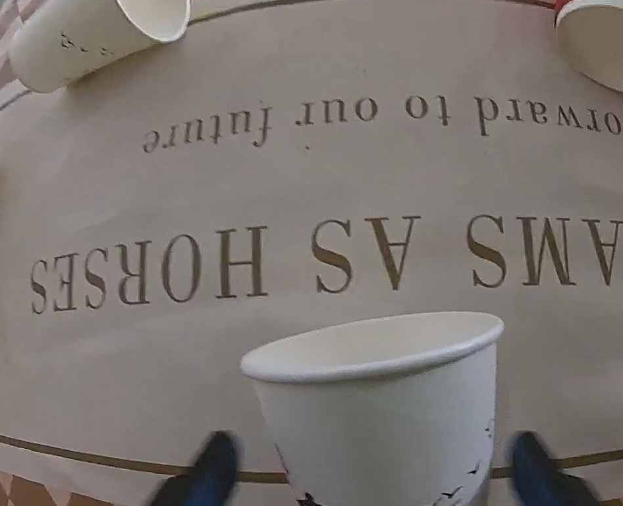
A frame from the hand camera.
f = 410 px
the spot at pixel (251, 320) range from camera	16.0 cm
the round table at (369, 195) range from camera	15.9 cm
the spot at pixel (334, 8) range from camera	18.1 cm
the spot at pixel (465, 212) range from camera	15.1 cm
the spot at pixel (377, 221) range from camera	15.7 cm
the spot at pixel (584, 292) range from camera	13.6 cm
